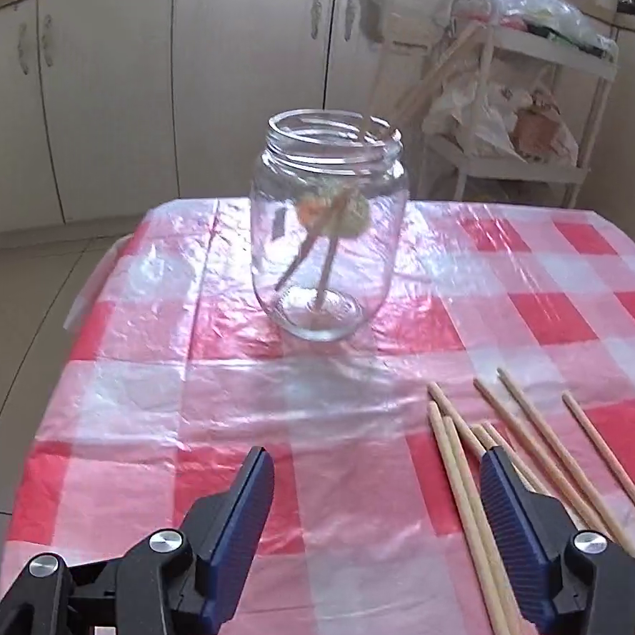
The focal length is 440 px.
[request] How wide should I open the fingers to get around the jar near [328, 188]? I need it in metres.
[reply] 0.079 metres
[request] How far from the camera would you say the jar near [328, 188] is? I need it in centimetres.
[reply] 19.2 centimetres
